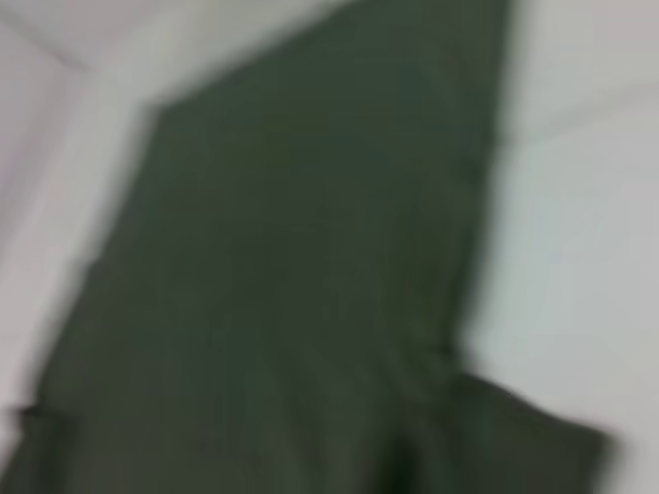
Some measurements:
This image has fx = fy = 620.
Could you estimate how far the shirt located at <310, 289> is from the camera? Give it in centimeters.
46.5 centimetres

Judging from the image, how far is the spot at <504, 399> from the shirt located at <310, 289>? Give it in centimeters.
18.3 centimetres

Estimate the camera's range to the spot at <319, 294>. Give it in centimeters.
45.5 centimetres

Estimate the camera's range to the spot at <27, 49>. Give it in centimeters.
105.3 centimetres

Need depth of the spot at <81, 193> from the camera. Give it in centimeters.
92.6 centimetres

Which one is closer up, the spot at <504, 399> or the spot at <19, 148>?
the spot at <504, 399>

